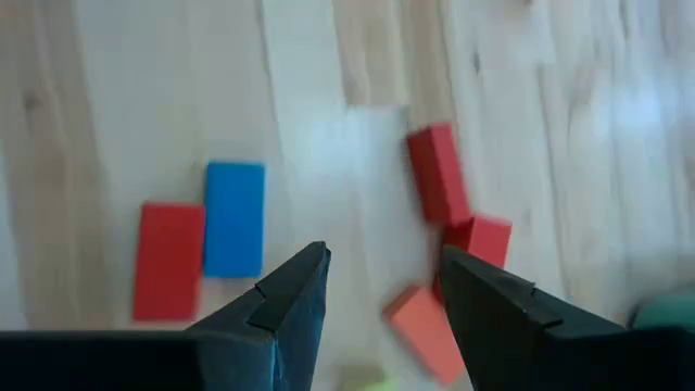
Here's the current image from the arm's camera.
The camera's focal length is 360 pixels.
### If you swept your gaze across the photo from one side edge to the other, which edge, left or right, should you start from to reach the blue block seen at (235, 191) as early as possible?
left

### Would cropping away the right half of this picture keep the blue block seen at (235, 191) in view?
yes

